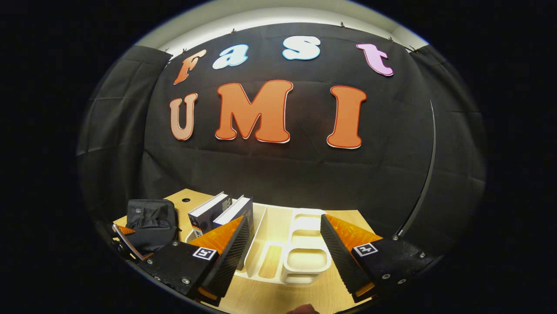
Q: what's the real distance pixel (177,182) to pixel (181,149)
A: about 12.5 in
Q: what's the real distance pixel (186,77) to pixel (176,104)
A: about 9.0 in
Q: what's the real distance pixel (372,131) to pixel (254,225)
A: about 24.7 in
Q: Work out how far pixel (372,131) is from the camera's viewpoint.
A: about 19.5 in
